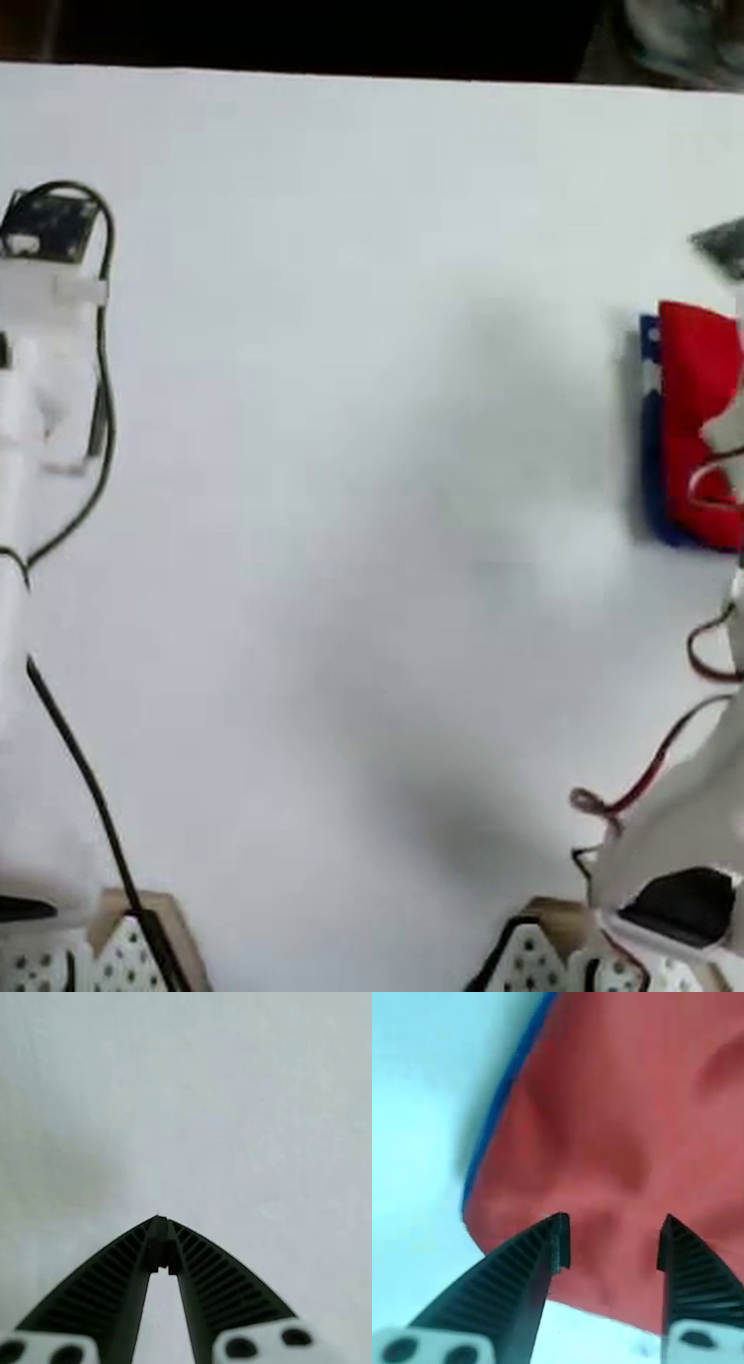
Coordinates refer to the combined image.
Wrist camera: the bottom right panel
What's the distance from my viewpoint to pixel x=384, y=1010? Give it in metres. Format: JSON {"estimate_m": 0.144}
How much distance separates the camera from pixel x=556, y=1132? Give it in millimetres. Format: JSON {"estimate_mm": 128}
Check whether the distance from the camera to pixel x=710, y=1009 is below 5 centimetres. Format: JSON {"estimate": false}
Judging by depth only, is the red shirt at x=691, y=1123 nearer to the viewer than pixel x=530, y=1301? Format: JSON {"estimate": false}
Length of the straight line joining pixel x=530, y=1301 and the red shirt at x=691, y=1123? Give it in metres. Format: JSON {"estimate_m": 0.085}
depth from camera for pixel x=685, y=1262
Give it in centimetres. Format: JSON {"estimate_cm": 10.1}
